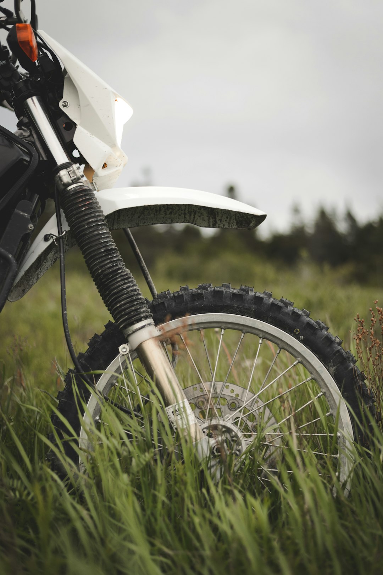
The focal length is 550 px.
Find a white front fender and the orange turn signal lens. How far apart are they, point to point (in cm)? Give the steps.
White front fender: at (136, 216), depth ≈ 121.4 cm
Orange turn signal lens: at (27, 41), depth ≈ 110.5 cm
Offset across the image ≈ 39.9 cm
Depth offset = 121.4 - 110.5 = 10.9 cm
Straight-line distance = √(offset across the image² + depth offset²) = √(39.9² + 10.9²) = 41.4 cm
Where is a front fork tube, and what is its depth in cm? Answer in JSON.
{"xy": [113, 277], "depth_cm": 109.6}
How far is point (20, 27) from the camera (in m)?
1.101
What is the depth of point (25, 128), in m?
1.168
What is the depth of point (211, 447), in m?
1.056
